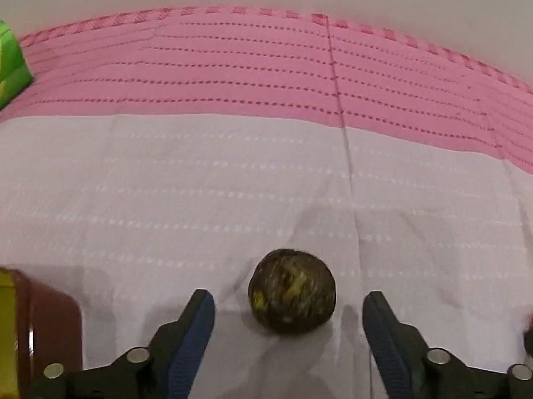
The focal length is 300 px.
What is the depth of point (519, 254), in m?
0.165
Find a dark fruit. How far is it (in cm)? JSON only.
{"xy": [292, 288], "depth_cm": 11.9}
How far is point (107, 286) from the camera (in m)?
0.128
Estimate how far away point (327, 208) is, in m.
0.163
